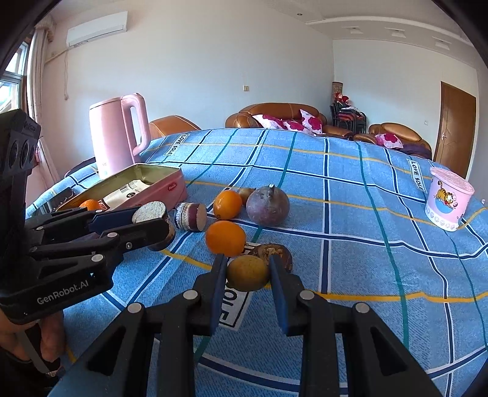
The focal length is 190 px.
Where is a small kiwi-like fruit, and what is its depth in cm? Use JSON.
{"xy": [248, 273], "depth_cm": 10.7}
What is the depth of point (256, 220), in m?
0.206
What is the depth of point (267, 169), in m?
0.343
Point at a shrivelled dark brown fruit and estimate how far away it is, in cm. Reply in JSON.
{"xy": [263, 251], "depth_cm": 15.9}
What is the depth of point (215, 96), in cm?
223.0
